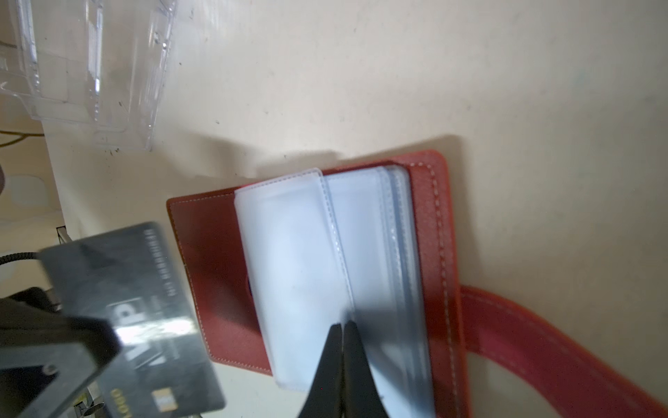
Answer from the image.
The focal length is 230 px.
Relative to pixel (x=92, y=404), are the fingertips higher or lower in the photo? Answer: Higher.
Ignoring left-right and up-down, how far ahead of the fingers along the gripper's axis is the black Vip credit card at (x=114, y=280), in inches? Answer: 0.6 inches.
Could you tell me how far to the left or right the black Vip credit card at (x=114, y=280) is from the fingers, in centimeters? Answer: 10.2 centimeters to the left.
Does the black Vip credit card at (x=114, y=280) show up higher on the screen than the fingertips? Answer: Yes.
